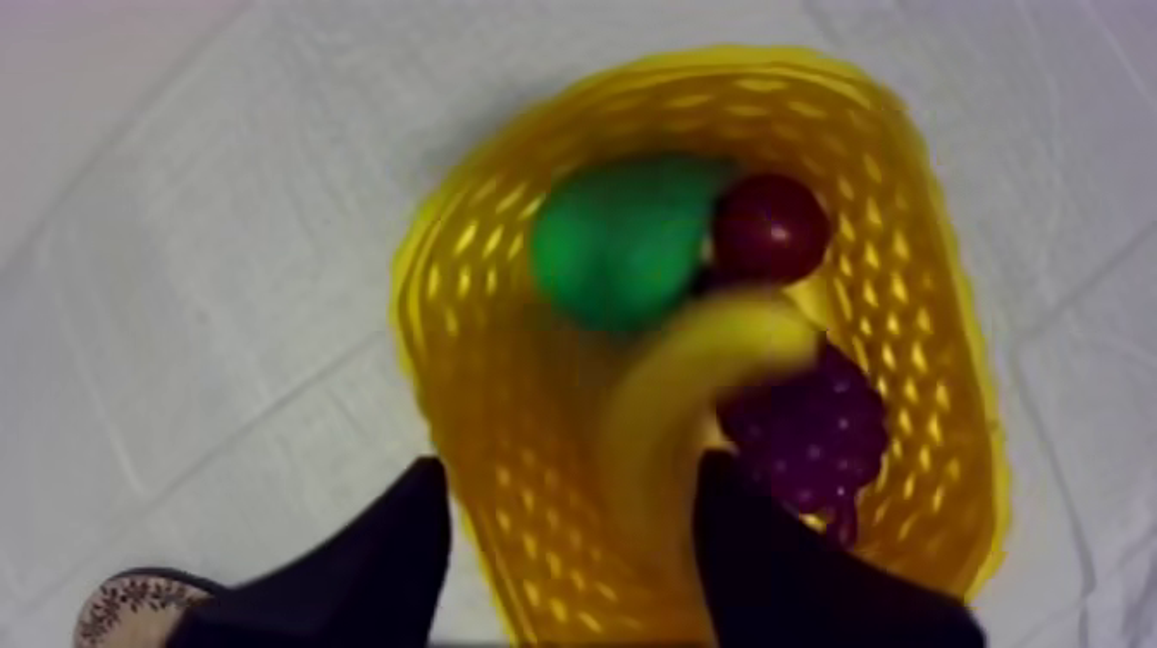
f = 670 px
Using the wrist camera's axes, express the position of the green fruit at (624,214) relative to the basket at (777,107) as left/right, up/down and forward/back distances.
5.3 centimetres to the left; 3.5 centimetres down; 2.5 centimetres forward.

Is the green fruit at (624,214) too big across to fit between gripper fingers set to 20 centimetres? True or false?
False.

